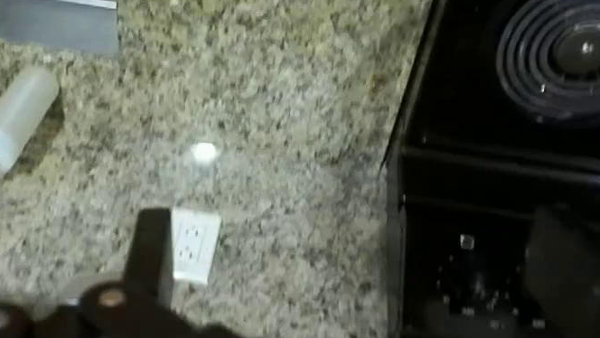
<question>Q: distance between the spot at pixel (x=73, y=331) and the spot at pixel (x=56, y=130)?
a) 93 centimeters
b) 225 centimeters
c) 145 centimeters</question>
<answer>a</answer>
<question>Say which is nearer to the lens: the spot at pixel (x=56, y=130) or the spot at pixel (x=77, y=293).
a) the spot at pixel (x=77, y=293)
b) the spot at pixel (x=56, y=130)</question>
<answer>a</answer>
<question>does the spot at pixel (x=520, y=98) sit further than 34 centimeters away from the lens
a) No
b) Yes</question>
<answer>b</answer>
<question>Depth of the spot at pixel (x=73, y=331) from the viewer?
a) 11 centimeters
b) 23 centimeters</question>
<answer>a</answer>
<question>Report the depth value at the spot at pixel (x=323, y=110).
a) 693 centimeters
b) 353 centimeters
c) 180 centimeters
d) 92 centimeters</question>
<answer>d</answer>
